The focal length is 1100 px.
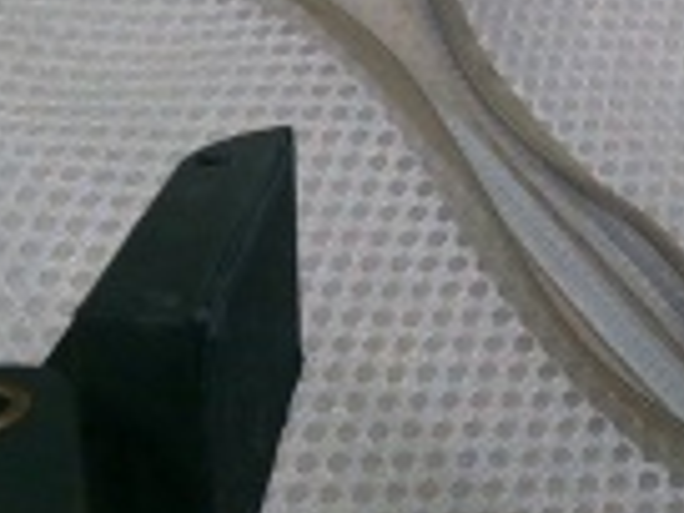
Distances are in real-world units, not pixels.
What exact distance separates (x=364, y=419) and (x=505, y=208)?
3.8 cm

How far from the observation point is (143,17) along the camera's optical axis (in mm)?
179

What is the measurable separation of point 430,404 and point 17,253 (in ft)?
0.203

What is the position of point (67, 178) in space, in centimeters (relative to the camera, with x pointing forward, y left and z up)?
(16.6, 4.0, 1.2)

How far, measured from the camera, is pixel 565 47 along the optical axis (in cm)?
17.6

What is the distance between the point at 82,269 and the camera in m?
0.159

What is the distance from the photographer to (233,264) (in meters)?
0.080

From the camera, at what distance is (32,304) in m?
0.157

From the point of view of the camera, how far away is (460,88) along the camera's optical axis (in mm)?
170

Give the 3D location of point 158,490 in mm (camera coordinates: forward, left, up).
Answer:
(76, 12, -15)

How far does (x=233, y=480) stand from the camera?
3.18 inches

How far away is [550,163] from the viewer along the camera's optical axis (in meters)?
0.166

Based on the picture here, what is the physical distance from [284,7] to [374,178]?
3.5 cm

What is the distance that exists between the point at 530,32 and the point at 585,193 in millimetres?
30

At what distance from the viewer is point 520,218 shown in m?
0.163

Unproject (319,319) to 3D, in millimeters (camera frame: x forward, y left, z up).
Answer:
(157, 3, -9)
